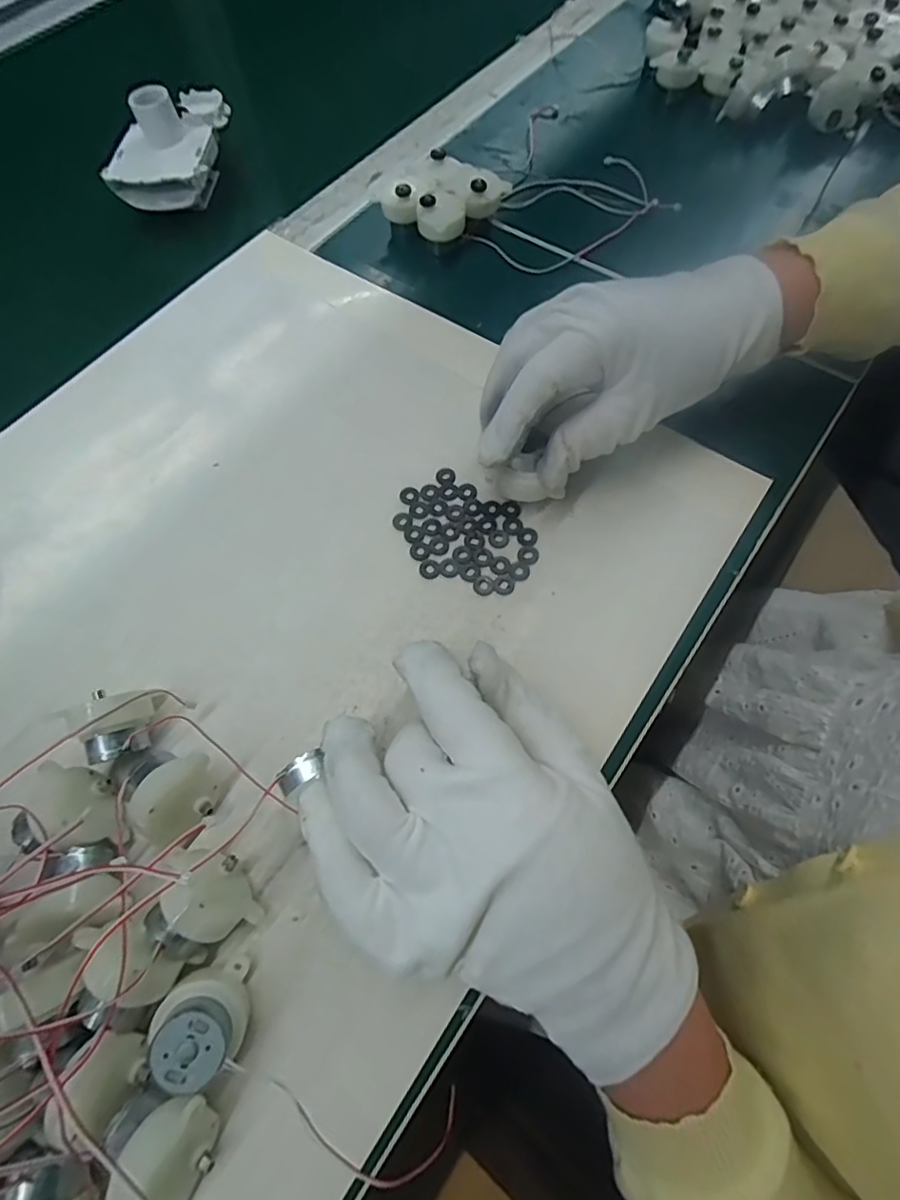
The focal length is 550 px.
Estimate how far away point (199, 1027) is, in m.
0.18
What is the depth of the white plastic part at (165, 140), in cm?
39.3
